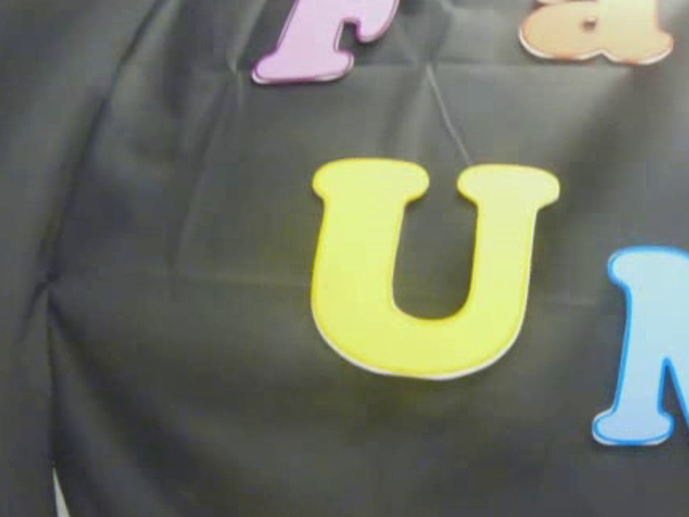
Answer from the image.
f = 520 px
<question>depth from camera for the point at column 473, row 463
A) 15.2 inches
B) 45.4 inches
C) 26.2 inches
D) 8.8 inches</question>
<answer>C) 26.2 inches</answer>
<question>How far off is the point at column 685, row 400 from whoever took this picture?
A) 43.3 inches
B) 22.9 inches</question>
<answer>B) 22.9 inches</answer>
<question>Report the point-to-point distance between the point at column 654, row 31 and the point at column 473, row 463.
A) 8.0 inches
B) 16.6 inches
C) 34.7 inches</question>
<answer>C) 34.7 inches</answer>
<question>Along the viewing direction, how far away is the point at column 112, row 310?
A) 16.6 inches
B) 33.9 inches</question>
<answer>B) 33.9 inches</answer>
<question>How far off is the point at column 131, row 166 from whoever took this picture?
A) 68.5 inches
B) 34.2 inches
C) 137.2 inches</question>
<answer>B) 34.2 inches</answer>
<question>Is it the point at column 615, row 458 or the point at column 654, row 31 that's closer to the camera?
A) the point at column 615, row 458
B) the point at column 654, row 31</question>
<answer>A) the point at column 615, row 458</answer>
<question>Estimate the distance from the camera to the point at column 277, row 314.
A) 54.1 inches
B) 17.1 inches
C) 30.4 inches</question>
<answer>C) 30.4 inches</answer>
